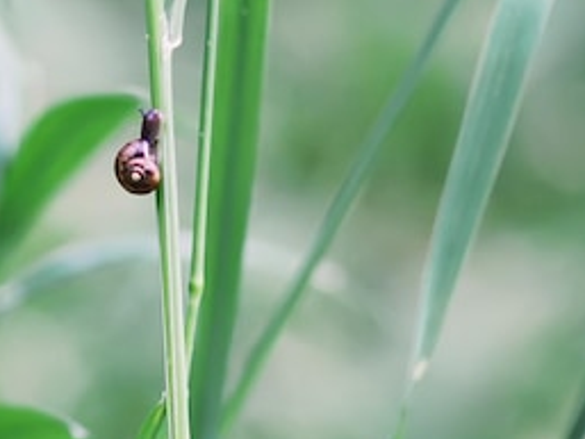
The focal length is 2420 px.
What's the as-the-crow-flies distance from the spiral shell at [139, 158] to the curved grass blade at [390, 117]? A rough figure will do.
90 mm

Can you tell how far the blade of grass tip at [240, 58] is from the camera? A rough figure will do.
387 mm

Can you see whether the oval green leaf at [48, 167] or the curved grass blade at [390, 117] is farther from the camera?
the oval green leaf

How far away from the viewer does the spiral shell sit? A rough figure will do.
340 mm

